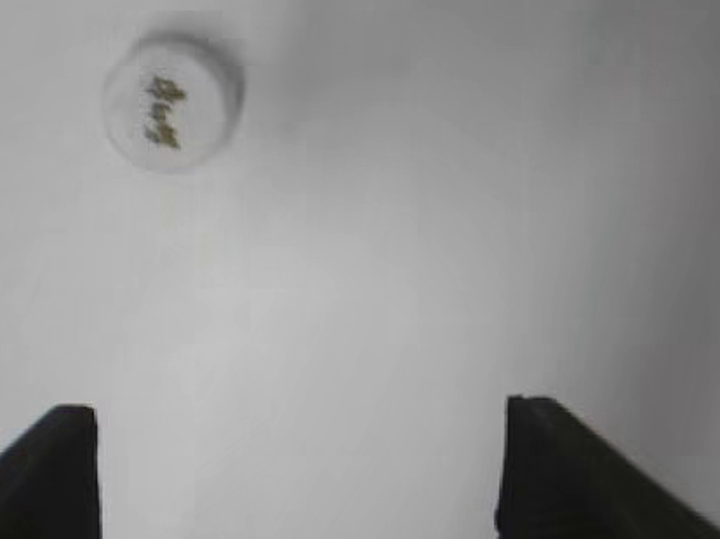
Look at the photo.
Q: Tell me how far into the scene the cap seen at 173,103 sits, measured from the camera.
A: It's 18.1 cm away.
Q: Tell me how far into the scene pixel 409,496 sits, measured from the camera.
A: It's 22.3 cm away.
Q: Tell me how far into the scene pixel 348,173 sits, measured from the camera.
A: It's 19.2 cm away.
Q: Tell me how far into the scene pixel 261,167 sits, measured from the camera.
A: It's 19.2 cm away.
